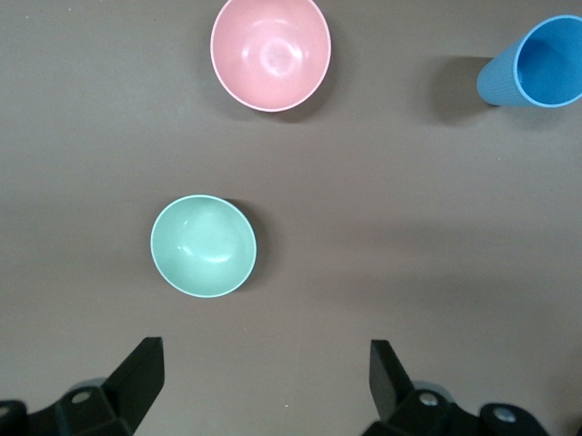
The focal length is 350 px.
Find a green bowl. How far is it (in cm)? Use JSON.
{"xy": [203, 242], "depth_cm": 49.0}
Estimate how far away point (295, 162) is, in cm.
47.1
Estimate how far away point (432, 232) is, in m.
0.483
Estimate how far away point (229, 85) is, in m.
0.410
